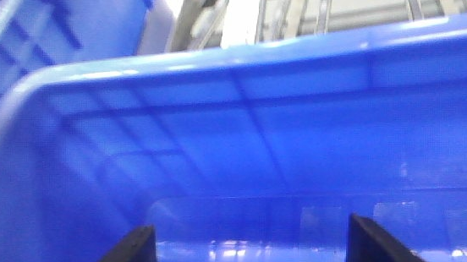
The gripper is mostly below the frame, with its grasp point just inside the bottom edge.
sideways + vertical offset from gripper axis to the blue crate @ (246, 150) The sideways and vertical offset from the gripper's axis to the blue crate @ (246, 150) is 2 millimetres left and 38 millimetres down.
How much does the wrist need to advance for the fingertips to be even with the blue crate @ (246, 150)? Measured along the approach axis, the fingertips are short of the blue crate @ (246, 150) by 169 millimetres.
